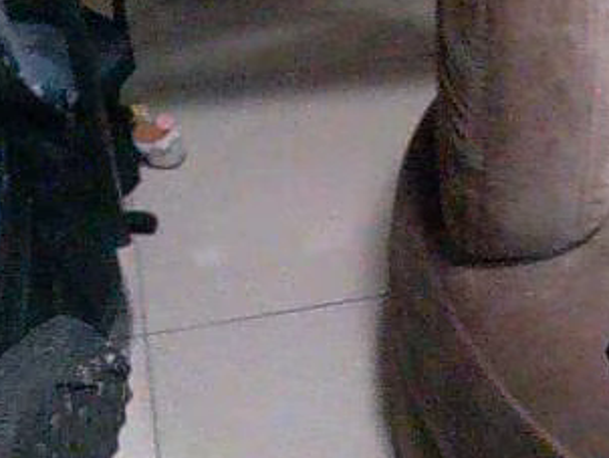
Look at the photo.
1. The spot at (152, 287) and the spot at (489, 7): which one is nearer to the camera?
spot at (489, 7)
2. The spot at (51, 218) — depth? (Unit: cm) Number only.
101.6
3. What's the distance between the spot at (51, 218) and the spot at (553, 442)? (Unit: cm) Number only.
70.0
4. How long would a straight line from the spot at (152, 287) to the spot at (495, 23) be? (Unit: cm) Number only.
71.4
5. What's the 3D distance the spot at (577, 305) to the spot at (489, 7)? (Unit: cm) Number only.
21.5
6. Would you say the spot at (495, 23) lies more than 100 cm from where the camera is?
No.
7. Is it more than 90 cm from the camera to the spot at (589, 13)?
No.
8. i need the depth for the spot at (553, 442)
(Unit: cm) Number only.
52.2
